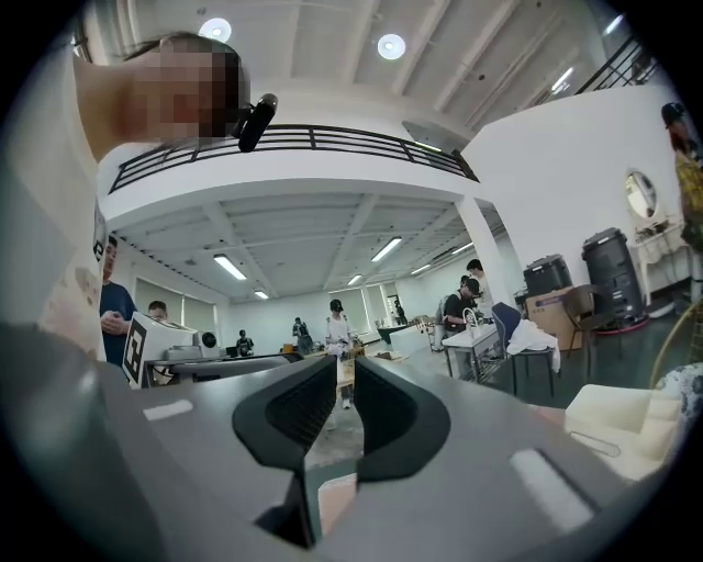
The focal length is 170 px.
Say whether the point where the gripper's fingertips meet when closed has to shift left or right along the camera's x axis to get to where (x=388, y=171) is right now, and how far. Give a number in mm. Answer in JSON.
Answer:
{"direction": "right", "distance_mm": 434}

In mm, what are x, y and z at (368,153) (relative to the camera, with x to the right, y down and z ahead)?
(238, -1741, 2037)

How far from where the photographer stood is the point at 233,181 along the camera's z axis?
1195mm

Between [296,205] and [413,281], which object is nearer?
[296,205]

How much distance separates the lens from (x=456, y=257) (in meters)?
5.591

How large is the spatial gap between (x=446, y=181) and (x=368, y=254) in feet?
8.668

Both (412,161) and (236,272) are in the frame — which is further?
(236,272)

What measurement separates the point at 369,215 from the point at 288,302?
4.425m

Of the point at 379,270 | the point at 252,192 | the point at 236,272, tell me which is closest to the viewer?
the point at 252,192

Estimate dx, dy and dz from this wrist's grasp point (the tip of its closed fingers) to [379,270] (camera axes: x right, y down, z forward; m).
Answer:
(0.999, -0.251, 5.775)

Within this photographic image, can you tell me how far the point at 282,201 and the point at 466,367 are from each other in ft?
10.823

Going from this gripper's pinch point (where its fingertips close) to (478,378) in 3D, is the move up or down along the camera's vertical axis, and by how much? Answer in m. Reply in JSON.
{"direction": "down", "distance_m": 1.038}

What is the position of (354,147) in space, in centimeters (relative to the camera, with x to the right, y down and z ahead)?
(3.6, -182.4, 202.0)

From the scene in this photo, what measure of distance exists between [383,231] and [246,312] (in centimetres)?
519.6

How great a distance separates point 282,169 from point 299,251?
2102mm

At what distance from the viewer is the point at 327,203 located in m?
2.177

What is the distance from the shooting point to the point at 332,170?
151.2cm

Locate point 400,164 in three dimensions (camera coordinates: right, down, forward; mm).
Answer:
(626, -1443, 1863)

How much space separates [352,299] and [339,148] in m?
5.133

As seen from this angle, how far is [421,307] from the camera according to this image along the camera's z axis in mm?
6389

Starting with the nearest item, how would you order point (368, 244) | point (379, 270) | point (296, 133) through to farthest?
1. point (296, 133)
2. point (368, 244)
3. point (379, 270)

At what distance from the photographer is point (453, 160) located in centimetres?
286.3

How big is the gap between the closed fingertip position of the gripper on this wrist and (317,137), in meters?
2.700

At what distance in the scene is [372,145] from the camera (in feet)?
6.992

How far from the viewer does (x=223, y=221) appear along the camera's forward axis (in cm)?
176.7

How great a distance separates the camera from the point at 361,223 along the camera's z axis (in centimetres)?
256.5

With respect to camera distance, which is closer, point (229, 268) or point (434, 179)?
point (434, 179)
